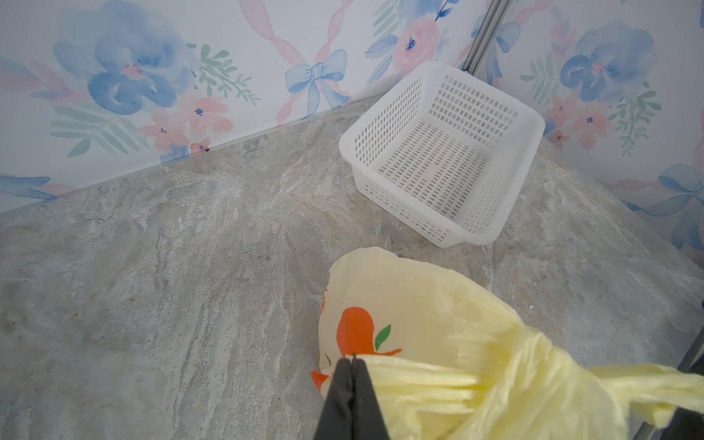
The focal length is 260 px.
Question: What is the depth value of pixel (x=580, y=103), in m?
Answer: Close to 0.59 m.

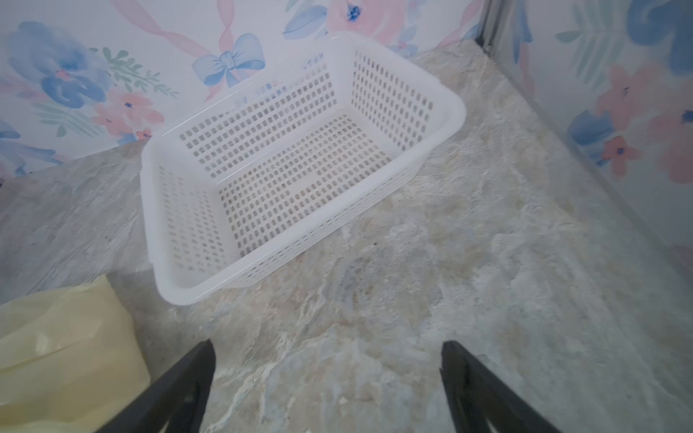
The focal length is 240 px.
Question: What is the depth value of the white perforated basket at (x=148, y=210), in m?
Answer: Close to 0.28 m.

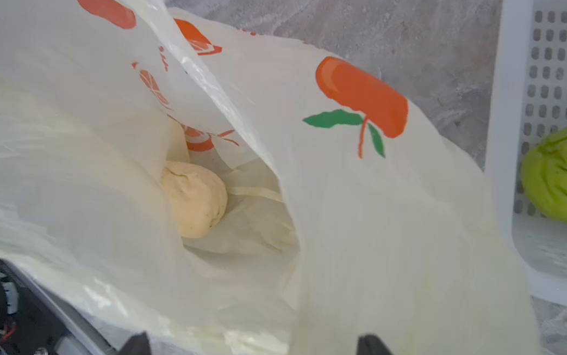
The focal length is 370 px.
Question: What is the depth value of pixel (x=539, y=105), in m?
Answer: Close to 0.34 m.

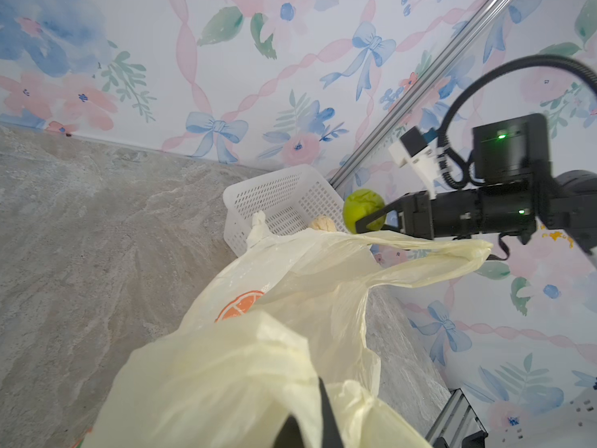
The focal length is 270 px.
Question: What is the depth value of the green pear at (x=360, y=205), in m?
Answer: Close to 0.39 m.

